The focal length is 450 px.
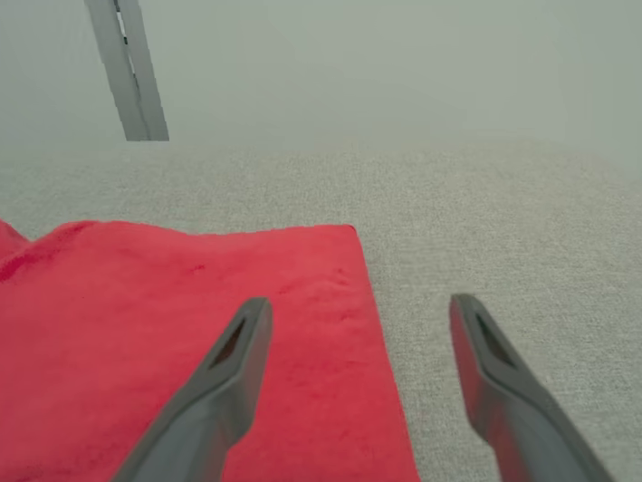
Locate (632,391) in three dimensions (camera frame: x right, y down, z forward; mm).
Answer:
(145, 70, 195)

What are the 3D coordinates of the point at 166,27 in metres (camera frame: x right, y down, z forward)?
(-0.235, -0.323, 0.706)

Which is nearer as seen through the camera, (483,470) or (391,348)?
(483,470)

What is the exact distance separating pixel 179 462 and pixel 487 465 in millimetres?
148

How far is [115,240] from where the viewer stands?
23.4 centimetres

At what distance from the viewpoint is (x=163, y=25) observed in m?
0.70

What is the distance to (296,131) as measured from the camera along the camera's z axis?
2.631 ft

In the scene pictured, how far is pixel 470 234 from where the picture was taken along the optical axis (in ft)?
0.97

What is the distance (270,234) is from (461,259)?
118mm

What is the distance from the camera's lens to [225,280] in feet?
0.71

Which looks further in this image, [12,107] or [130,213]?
[12,107]

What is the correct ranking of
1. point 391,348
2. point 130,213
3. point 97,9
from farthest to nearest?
point 97,9
point 130,213
point 391,348

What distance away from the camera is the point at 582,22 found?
71.5 centimetres

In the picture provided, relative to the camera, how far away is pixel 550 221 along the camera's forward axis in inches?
12.38

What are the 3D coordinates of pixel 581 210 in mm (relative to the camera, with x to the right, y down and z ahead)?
(198, -23, 332)

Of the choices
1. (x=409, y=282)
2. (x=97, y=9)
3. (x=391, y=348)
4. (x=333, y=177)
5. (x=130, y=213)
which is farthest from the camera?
(x=97, y=9)

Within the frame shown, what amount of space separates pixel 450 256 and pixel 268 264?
0.386 ft

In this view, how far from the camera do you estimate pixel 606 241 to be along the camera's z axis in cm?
29.6

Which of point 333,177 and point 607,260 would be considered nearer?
point 607,260

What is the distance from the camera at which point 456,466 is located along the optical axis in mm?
170

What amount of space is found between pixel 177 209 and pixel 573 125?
769 millimetres

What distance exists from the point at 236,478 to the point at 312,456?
0.03m

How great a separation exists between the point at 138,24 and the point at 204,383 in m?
0.76
